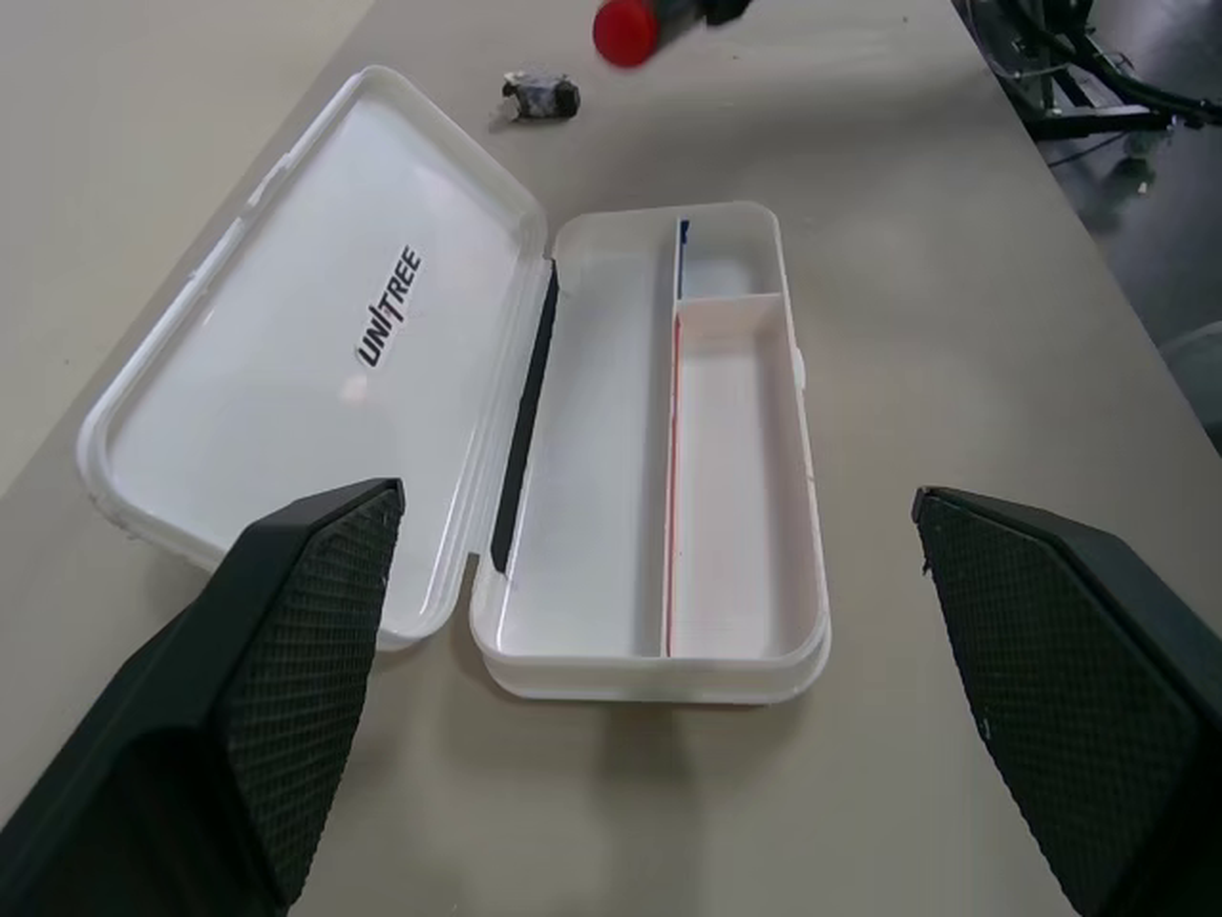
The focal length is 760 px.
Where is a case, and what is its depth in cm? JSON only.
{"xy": [650, 575], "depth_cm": 20.2}
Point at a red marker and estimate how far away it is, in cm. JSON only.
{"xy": [634, 29], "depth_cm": 24.6}
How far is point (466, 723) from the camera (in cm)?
18.5
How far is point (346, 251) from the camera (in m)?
0.220
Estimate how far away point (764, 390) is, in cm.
24.7
